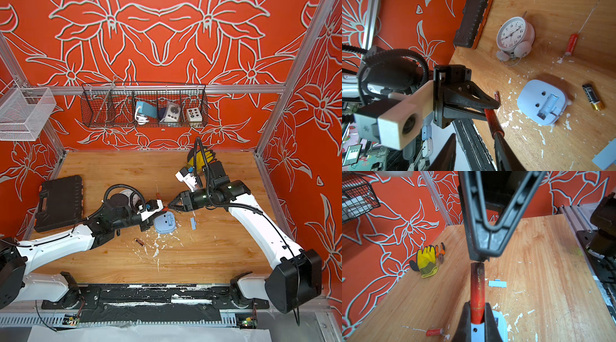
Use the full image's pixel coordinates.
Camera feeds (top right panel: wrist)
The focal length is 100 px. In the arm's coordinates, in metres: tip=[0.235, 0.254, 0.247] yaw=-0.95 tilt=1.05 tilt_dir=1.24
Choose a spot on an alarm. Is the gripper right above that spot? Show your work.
Alarm: pixel (540, 101)
Going straight down, the gripper lands at: (540, 126)
Offset right in the picture ≈ 0.020 m
Offset up in the picture ≈ 0.052 m
Picture right, in the arm's axes = (cos(yaw), sin(yaw)) = (cos(-0.95), sin(-0.95)) = (0.582, -0.813)
Picture up, in the arm's axes = (-sin(yaw), cos(yaw)) = (0.813, 0.582)
Move = offset right × picture right + offset up × picture up = 0.020 × (0.582, -0.813) + 0.052 × (0.813, 0.582) = (0.054, 0.014) m
Target = tip + move = (0.235, 0.254) + (0.054, 0.014) = (0.289, 0.268) m
Distance to move = √(0.054² + 0.014²) = 0.056 m
Lined up (within 0.02 m)? 0.056 ≥ 0.02, so no
